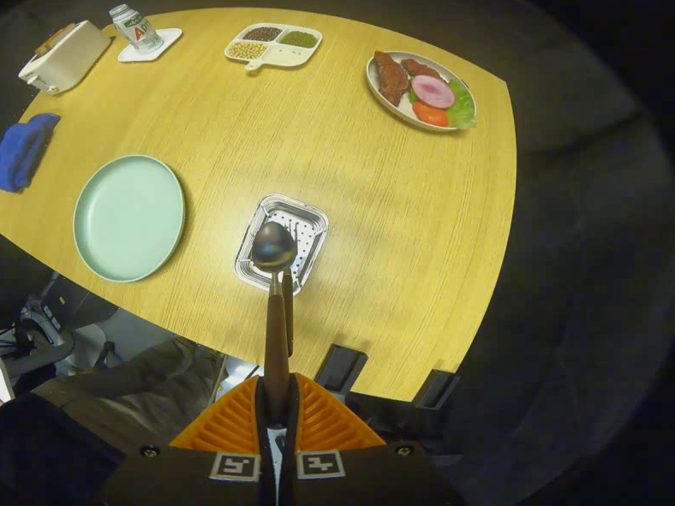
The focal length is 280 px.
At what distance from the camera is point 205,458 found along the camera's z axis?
52 millimetres

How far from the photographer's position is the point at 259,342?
359 mm

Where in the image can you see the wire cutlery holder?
(307, 217)

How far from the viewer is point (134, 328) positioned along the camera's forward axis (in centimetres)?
106.7

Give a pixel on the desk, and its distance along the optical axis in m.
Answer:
[316,139], 0.380 m

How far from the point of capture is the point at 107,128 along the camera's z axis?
33.0cm

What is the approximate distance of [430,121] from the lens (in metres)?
0.390

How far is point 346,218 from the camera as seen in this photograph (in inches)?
14.88

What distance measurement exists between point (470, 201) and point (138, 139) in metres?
0.547

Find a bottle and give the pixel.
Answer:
[134, 27]

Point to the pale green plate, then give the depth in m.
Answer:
[129, 217], 0.331 m

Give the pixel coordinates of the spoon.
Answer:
(273, 246)

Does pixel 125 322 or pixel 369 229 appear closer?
pixel 369 229

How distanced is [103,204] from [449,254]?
538 millimetres

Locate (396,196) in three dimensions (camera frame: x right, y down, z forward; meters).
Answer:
(0.086, -0.092, 0.390)

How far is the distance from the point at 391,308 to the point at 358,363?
0.320 feet

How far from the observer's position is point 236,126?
1.198ft

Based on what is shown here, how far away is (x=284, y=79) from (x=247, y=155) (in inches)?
7.23

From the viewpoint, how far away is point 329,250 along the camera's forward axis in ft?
1.223

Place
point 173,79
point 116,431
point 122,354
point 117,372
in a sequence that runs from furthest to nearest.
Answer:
point 122,354
point 117,372
point 173,79
point 116,431

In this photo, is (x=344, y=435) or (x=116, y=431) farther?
(x=116, y=431)

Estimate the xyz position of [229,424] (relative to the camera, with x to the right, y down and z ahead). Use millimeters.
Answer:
(-36, 73, 80)
